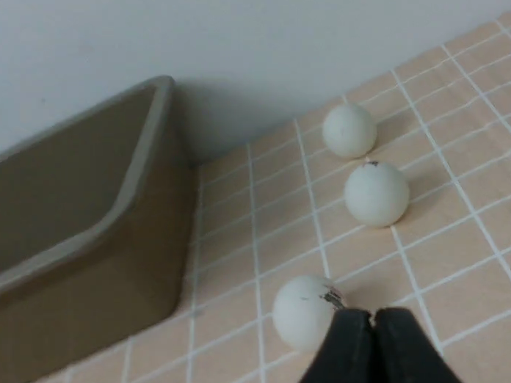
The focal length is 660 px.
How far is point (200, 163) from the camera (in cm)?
60.8
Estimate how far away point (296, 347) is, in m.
0.34
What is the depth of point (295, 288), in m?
0.34
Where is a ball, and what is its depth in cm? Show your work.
Position in the image: (377, 185)
Opposite edges: (377, 161), (377, 227)
Size in the image = 227 - 161 = 66 px
Actual size ~ 4.0 cm
Distance from the camera = focal length * actual size / size in the image = 660 * 4.0 / 66 = 40.0 cm
